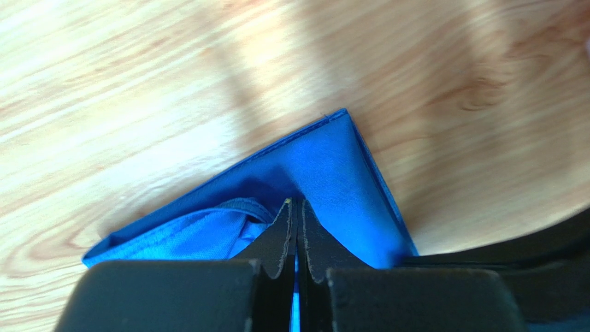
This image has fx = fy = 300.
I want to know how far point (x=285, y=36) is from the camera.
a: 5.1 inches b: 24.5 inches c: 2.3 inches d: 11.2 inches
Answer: a
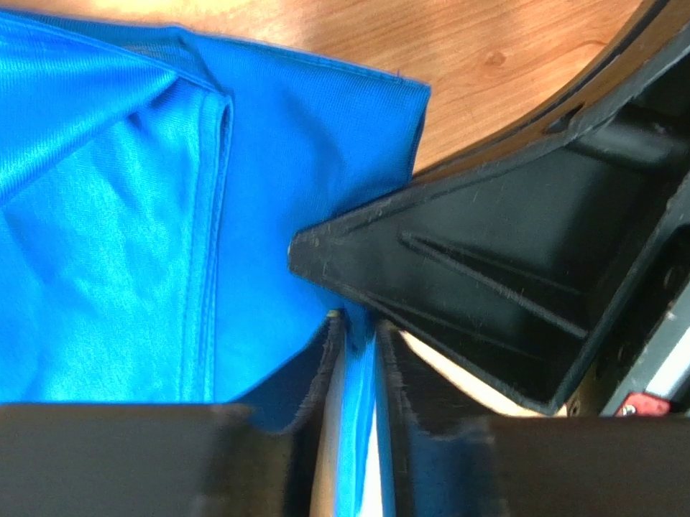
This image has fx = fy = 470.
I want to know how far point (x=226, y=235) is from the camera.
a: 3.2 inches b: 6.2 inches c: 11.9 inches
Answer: b
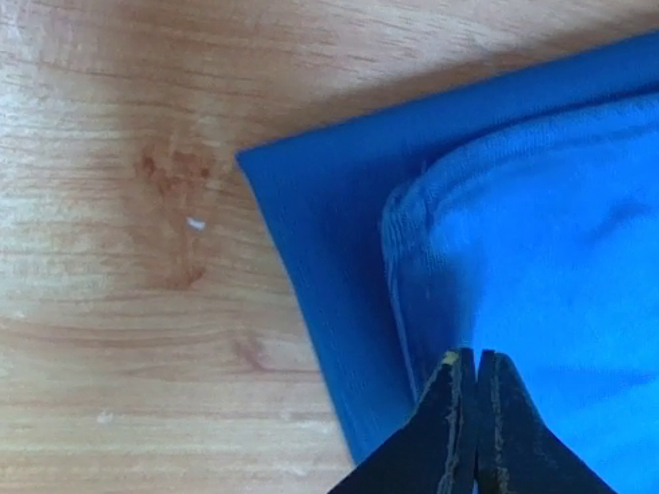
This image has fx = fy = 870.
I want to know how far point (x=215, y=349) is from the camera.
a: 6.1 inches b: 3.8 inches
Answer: a
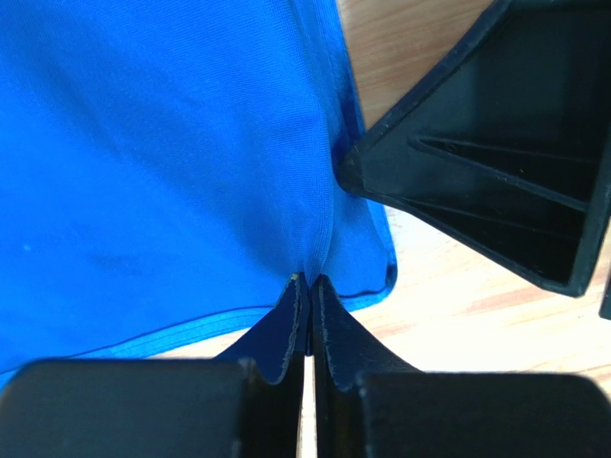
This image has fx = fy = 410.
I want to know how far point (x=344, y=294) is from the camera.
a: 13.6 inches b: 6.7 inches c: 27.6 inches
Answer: b
